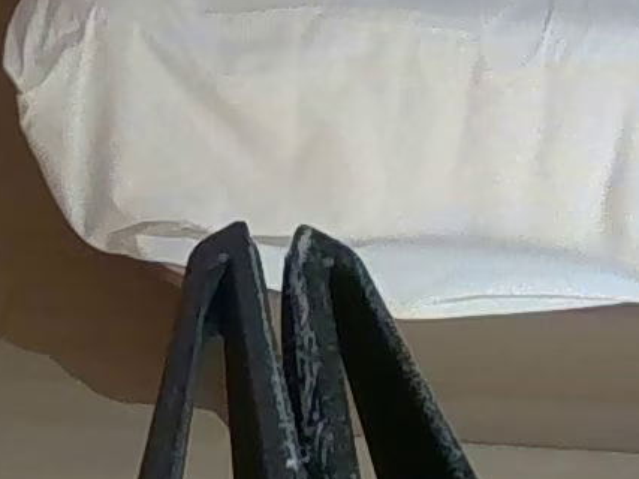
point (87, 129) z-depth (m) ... 0.810
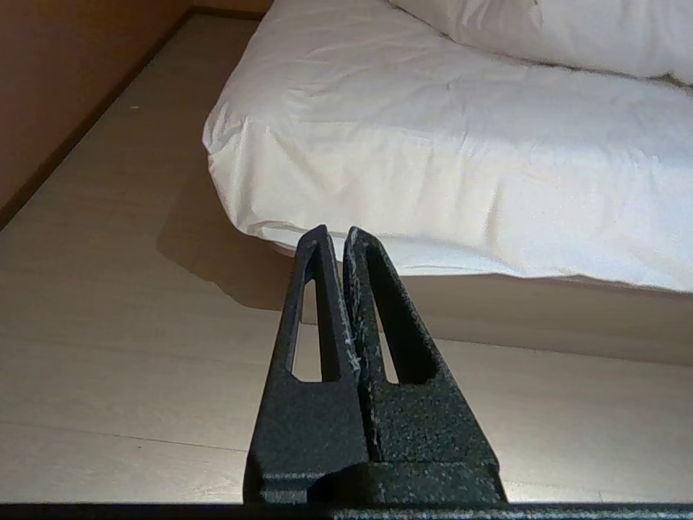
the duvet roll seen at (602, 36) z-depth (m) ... 0.850
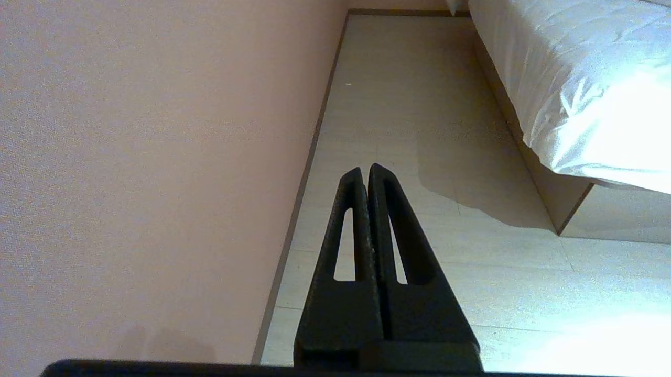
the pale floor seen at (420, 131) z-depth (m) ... 1.516
